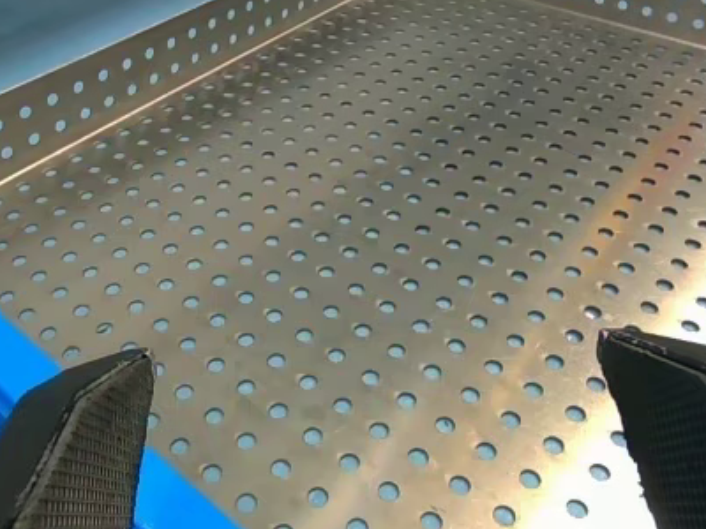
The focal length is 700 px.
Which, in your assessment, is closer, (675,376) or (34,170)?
(675,376)

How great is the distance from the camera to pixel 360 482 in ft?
0.679

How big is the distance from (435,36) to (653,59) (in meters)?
0.123

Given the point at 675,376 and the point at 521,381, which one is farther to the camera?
the point at 521,381

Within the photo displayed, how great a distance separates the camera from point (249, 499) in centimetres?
20.4

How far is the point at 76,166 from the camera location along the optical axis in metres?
0.325

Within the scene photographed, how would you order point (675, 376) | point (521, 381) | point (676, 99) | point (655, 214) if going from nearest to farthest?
point (675, 376)
point (521, 381)
point (655, 214)
point (676, 99)

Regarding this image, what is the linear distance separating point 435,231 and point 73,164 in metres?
0.175

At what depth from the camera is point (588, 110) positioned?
14.11 inches

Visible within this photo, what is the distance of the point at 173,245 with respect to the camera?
0.285 m

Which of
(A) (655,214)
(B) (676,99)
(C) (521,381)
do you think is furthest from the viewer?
(B) (676,99)

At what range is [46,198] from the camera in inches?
12.12

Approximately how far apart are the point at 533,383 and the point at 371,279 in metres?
0.072

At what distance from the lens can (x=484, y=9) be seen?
0.444 m

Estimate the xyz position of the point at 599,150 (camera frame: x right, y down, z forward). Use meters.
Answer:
(0.115, -0.053, 0.332)

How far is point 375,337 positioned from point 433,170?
10.5 centimetres

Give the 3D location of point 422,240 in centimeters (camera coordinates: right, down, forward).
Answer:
(2.8, -1.0, 28.6)

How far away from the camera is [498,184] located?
1.030ft

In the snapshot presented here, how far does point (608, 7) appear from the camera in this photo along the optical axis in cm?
42.7

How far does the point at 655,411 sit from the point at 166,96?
331 millimetres

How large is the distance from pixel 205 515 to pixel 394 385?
4.15 inches

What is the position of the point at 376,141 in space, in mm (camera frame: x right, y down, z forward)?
(11, -59, 338)

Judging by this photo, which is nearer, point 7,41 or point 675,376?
point 675,376
